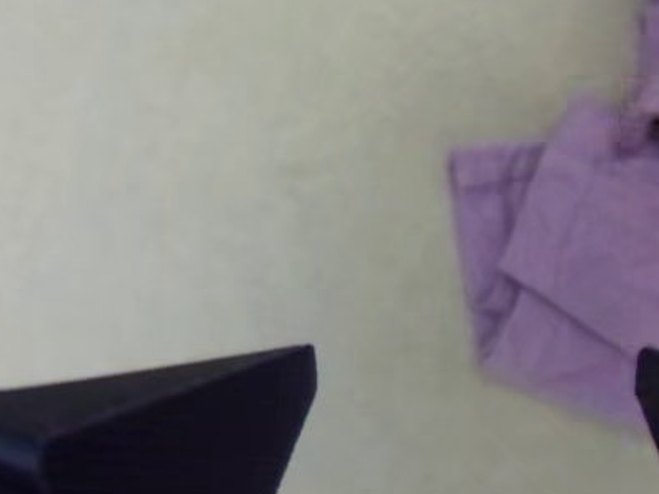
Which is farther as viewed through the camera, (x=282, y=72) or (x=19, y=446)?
(x=282, y=72)

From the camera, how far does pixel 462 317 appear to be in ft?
0.811

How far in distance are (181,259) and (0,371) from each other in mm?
115

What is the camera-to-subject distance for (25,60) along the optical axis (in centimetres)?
26.2

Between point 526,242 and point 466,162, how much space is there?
4.5cm

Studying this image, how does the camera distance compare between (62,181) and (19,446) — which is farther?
(62,181)

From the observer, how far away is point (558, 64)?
257 mm

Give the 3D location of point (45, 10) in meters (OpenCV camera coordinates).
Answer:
(-0.159, -0.119, 0.264)

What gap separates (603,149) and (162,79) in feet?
0.697

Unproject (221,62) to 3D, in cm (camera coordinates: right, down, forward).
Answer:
(-5.4, -8.4, 25.9)

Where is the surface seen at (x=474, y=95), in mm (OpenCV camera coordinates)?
(66, -71, 256)

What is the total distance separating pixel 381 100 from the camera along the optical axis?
256 mm

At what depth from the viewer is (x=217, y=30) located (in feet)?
0.856

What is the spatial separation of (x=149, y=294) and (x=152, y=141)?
2.71 inches

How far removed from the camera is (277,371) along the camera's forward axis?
97 mm

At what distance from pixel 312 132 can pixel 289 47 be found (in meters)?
0.044

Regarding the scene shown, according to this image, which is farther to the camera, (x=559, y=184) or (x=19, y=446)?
(x=559, y=184)

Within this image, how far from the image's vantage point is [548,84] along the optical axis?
25.6 centimetres

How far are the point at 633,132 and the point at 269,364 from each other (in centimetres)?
22.4

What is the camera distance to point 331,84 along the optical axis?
257 millimetres

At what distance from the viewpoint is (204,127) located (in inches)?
10.10
